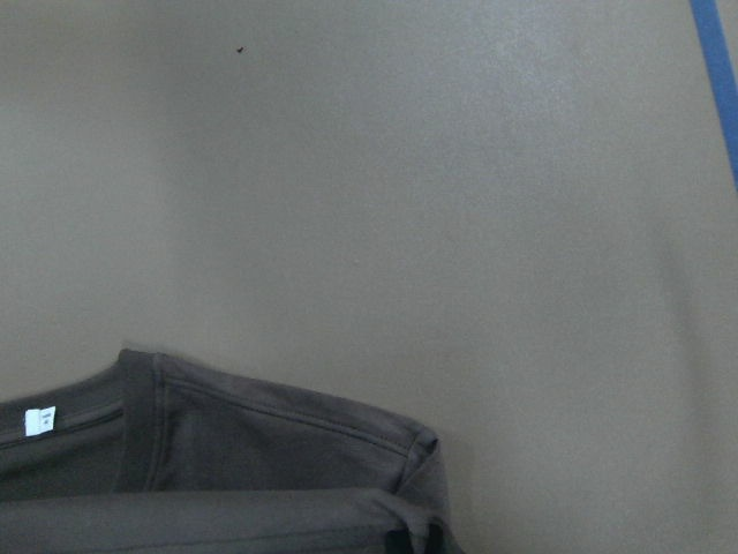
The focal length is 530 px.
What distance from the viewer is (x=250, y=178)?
0.884ft

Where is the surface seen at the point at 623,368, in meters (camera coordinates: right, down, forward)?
(0.111, 0.041, 0.233)

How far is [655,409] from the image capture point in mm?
230

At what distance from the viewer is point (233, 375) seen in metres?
0.262

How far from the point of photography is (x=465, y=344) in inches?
9.66

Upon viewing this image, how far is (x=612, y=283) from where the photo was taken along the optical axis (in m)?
0.237

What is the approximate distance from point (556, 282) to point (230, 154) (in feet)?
0.563

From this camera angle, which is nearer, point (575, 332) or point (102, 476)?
point (575, 332)

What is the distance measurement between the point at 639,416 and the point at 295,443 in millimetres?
155

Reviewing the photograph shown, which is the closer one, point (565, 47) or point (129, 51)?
point (565, 47)

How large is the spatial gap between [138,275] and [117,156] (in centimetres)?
6.5

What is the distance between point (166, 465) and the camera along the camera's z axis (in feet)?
0.867

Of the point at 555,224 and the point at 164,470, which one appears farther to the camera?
the point at 164,470

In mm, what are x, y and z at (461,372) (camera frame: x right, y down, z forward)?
(42, 45, 245)

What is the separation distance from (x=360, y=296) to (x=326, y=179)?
60mm

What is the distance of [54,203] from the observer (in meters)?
0.287

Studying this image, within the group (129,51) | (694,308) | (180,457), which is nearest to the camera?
(694,308)

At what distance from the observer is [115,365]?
274 millimetres

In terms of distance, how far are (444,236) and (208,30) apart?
16.5 centimetres

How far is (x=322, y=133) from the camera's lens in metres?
0.265

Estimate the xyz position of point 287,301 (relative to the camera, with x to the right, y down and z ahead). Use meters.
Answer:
(-0.041, 0.013, 0.261)

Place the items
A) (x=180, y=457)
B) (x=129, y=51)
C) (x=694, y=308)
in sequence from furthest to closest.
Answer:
(x=129, y=51) → (x=180, y=457) → (x=694, y=308)

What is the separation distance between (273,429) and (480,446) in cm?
9.7
